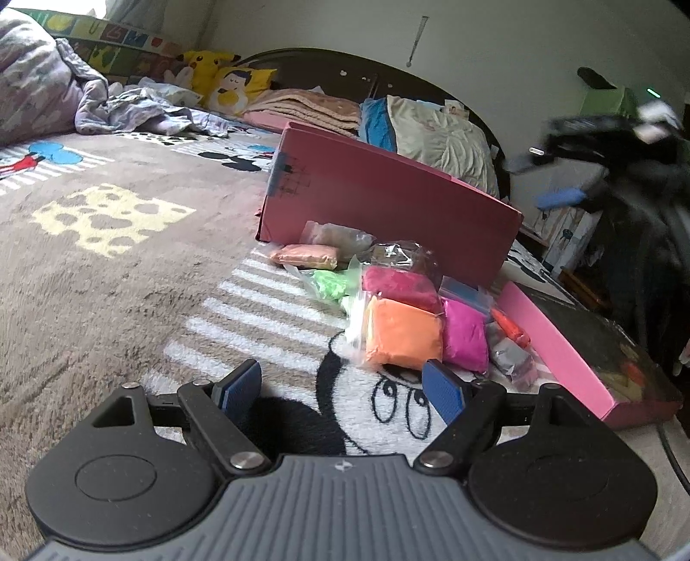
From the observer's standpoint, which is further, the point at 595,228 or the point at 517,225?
the point at 595,228

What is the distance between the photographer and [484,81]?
1.563 metres

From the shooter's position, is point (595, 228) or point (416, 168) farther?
point (595, 228)

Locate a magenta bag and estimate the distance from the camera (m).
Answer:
(466, 335), 0.216 m

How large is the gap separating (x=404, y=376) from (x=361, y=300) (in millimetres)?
54

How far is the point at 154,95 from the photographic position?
36.52 inches

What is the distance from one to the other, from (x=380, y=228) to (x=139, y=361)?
9.26 inches

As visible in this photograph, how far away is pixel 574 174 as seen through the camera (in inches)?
59.06

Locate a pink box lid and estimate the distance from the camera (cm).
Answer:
[560,353], 24.4 cm

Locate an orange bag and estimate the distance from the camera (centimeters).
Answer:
(403, 332), 19.2 centimeters

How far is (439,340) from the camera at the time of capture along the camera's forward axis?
0.649ft

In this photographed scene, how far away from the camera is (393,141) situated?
123.0 cm

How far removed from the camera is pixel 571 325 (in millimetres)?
285

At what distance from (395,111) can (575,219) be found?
1.194m

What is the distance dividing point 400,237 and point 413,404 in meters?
0.181

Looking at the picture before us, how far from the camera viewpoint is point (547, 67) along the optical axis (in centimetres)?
142.7

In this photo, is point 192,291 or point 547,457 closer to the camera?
point 547,457

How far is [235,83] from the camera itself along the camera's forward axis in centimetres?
146.1

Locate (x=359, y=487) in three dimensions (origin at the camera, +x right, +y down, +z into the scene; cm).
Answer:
(0.3, 3.6, 5.0)

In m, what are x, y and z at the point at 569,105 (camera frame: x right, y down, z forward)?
(1.534, -1.223, 1.511)
